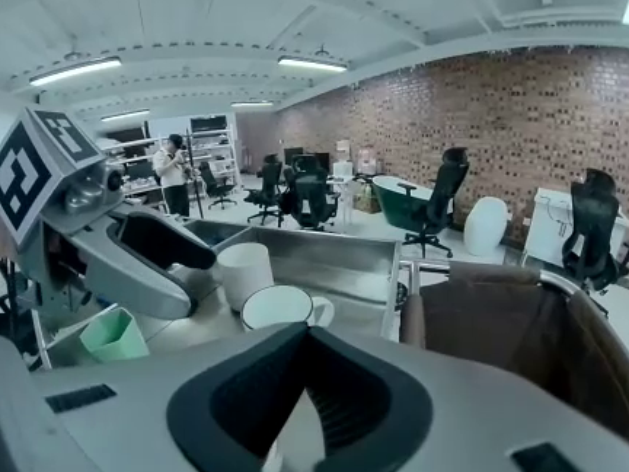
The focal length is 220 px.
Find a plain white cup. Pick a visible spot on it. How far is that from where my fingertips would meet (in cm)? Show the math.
Where the fingertips would meet: at (297, 322), depth ≈ 10.7 cm
Plain white cup: at (240, 274), depth ≈ 32.2 cm
Forward = object depth - fingertip depth = 32.2 - 10.7 = 21.5 cm
Right of the fingertips ≈ -10.1 cm
Down from the fingertips ≈ 3.2 cm
Distance = √(forward² + right² + down²) = √(21.5² + (-10.1)² + 3.2²) = 24.0 cm
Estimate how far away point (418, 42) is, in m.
2.474
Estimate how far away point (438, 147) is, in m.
2.900
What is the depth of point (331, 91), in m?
4.366
